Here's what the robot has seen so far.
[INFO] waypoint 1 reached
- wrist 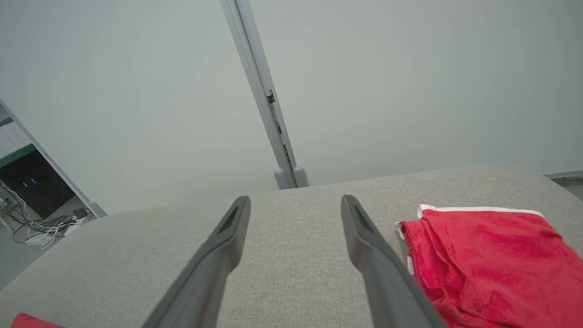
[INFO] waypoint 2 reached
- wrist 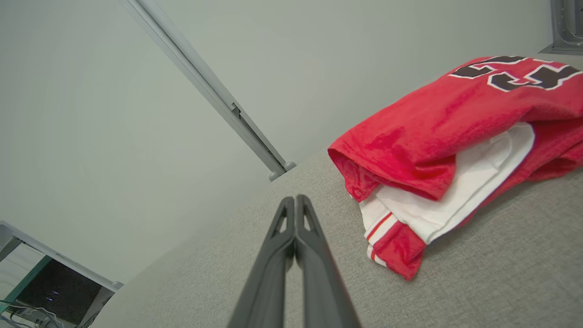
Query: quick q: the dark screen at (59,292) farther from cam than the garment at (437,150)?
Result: yes
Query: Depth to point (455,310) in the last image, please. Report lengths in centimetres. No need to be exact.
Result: 14 cm
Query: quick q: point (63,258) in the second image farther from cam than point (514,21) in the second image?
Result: yes
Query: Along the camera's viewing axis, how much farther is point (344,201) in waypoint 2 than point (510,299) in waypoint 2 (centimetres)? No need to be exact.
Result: 14 cm
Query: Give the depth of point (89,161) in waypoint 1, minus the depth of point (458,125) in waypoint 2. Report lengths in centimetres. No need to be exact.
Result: 75 cm
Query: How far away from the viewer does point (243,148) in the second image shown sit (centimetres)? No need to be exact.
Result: 76 cm
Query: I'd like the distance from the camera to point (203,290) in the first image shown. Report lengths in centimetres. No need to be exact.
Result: 6 cm
